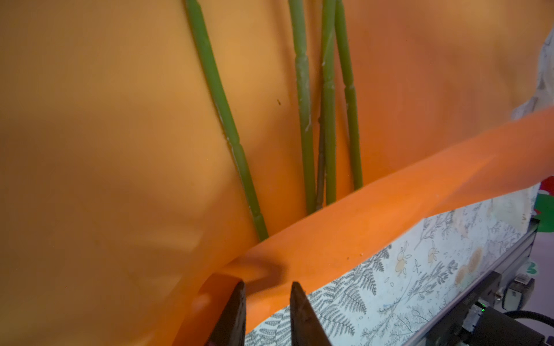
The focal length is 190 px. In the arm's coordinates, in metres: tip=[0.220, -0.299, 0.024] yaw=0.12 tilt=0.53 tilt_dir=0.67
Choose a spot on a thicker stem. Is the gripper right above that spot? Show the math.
Thicker stem: at (195, 16)
Where the gripper would land: (261, 284)
Offset right in the picture ≈ -0.024 m
Offset up in the picture ≈ 0.109 m
Picture right, in the arm's axes = (cos(yaw), sin(yaw)) = (cos(0.12), sin(0.12)) = (0.993, 0.120)
Picture up, in the arm's axes = (-sin(yaw), cos(yaw)) = (-0.120, 0.993)
Move = offset right * picture right + offset up * picture up = -0.024 * (0.993, 0.120) + 0.109 * (-0.120, 0.993) = (-0.037, 0.105) m
Target = tip + move = (0.220, -0.299) + (-0.037, 0.105) = (0.183, -0.194) m
Length of the move = sqrt((-0.037)^2 + 0.105^2) = 0.111 m
Lined up (within 0.02 m)? 0.111 >= 0.02, so no
